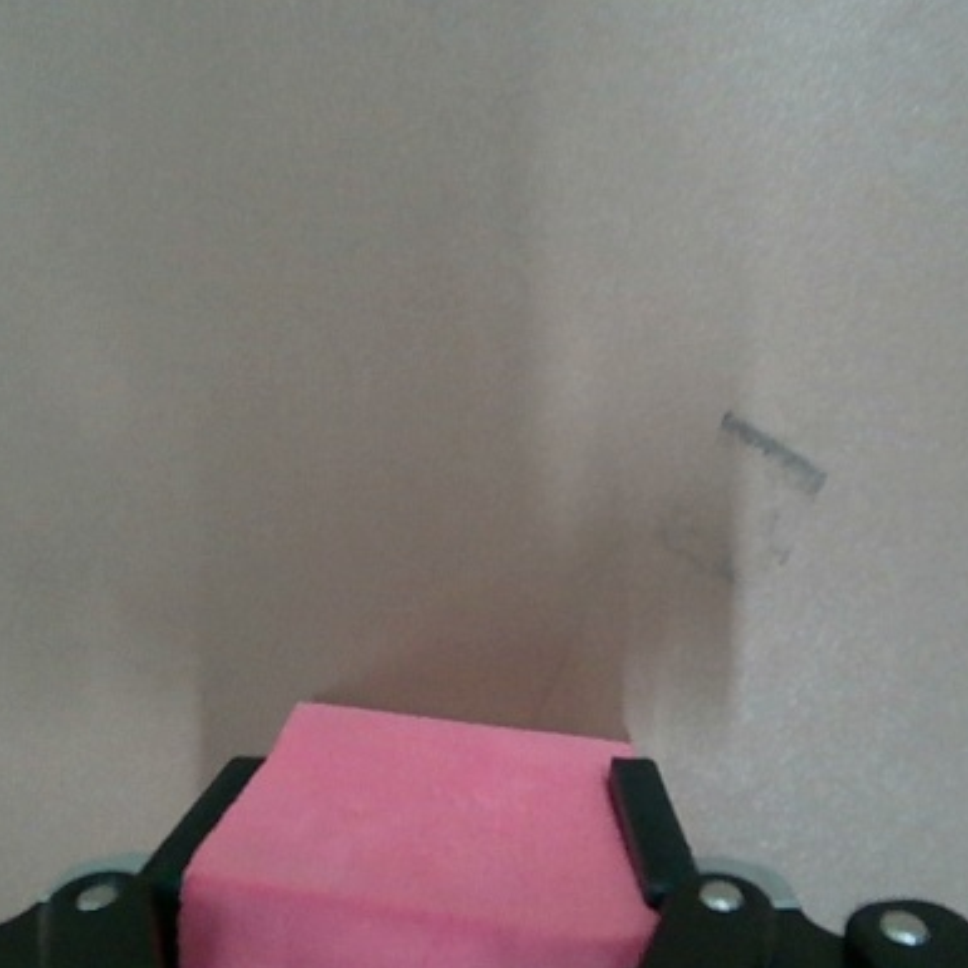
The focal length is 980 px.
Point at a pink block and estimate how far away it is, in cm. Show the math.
Pixel: (411, 898)
Endpoints: (184, 888), (634, 888)
Apparent size = 634 − 184 = 450 px
True size ≈ 5.3 cm
Depth = focal length × true size / apparent size = 980 × 5.3 / 450 = 11.5 cm
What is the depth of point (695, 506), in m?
0.163
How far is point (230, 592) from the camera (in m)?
0.170
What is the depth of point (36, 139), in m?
0.164
